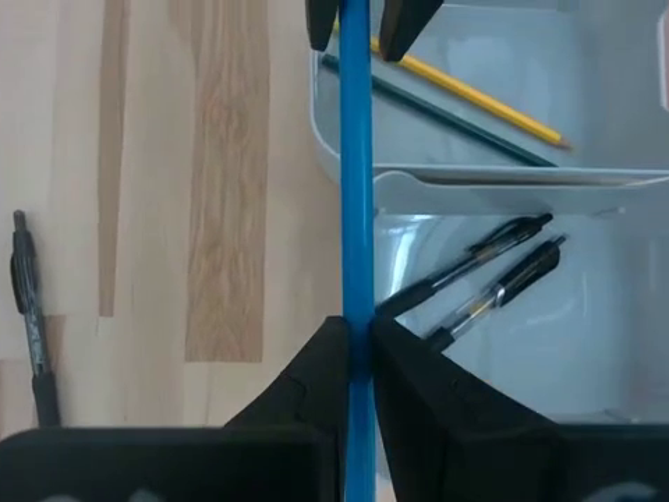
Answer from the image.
Of the blue pencil at <356, 168> and the surface at <138, 66>, the camera is closer to the blue pencil at <356, 168>.
The surface at <240, 120> lies at roughly 28.4cm from the camera.
The surface at <186, 373> and the surface at <357, 74> differ in depth, and the closer of them is the surface at <357, 74>.
Between the surface at <285, 388> and the surface at <467, 279>, the lens is nearest to the surface at <285, 388>.
A straight line from the blue pencil at <356, 168> to the surface at <357, 74> would be 2.2cm long.
